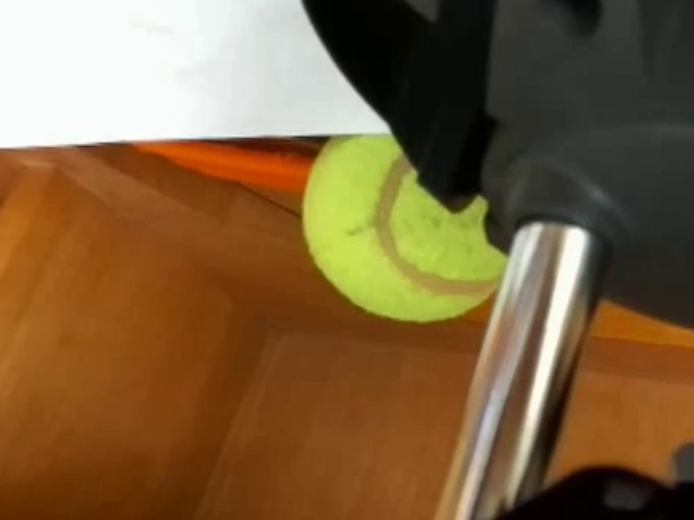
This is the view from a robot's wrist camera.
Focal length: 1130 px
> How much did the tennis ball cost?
I can't tell the price of the tennis ball from the photo.
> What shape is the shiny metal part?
A long, straight cylinder
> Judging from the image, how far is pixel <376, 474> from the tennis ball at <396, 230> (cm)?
20.8 centimetres
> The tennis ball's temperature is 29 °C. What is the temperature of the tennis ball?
29 °C
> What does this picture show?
A yellow-green tennis ball sits against a brown wooden surface, partly hidden by a black device with a shiny metal rod, with a white surface and something orange nearby.
